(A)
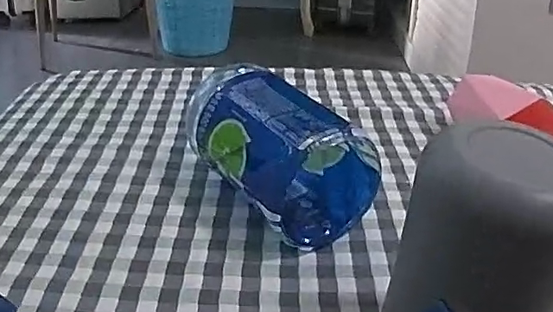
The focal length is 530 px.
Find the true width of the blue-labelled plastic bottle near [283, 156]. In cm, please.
6.3 centimetres.
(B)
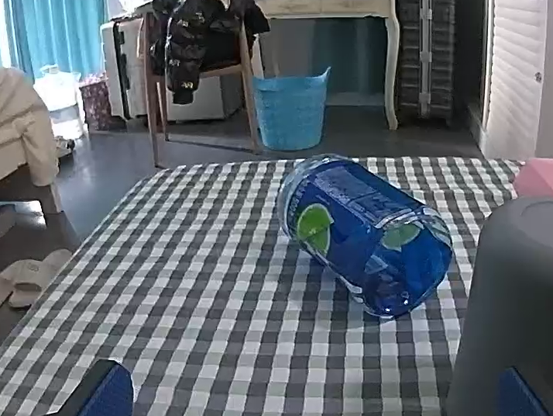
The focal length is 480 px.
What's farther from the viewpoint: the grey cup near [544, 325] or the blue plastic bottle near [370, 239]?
The blue plastic bottle.
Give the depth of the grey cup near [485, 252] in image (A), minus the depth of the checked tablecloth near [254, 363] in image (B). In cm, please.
-10.0 centimetres.
